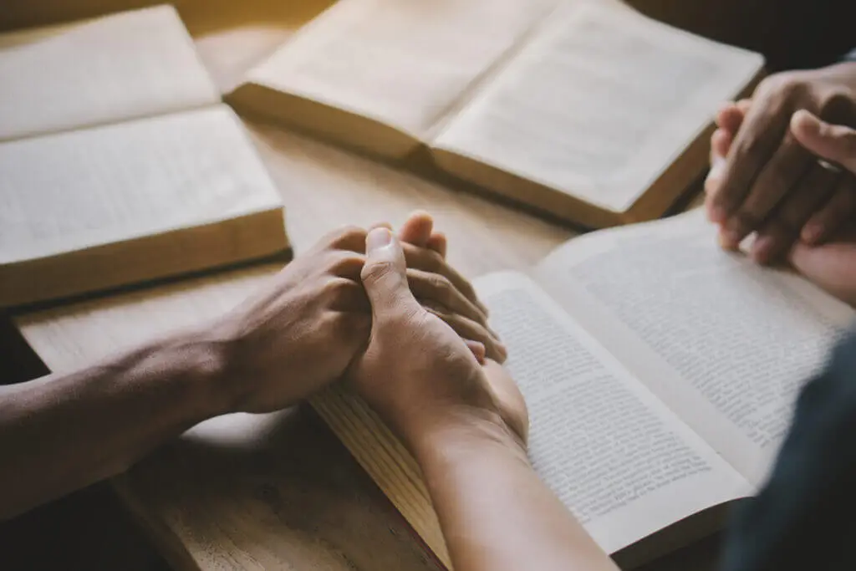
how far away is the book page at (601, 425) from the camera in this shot 754 mm
